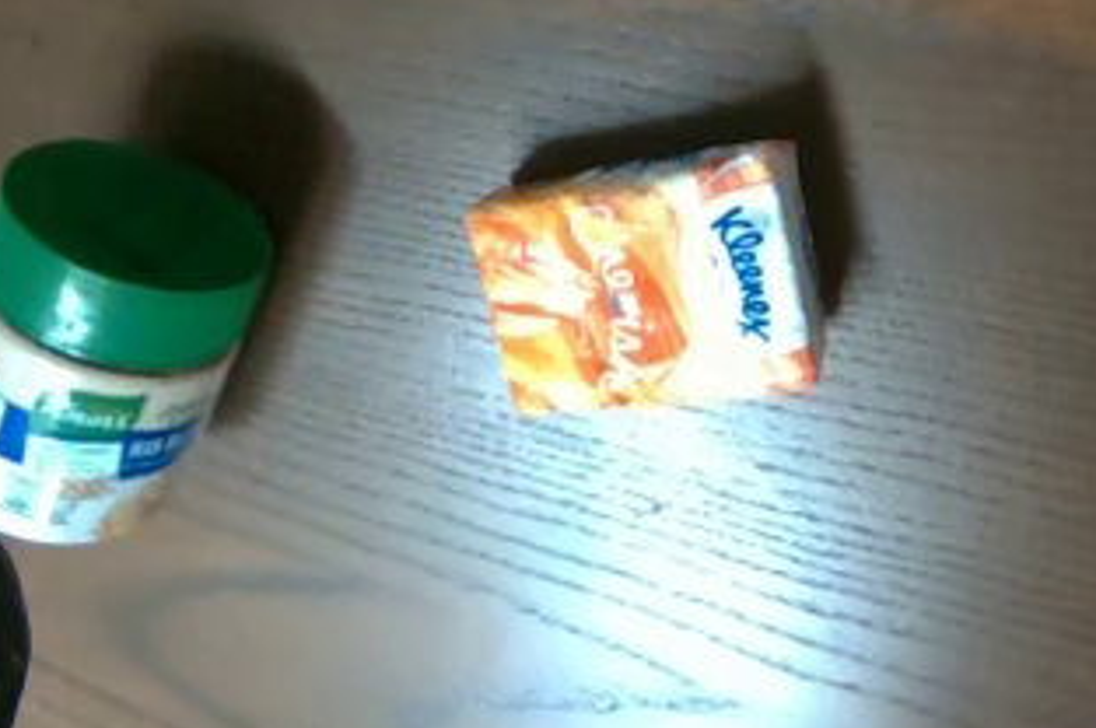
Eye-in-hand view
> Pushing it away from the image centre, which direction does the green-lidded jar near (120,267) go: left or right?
Left
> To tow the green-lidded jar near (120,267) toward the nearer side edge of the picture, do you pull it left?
Yes
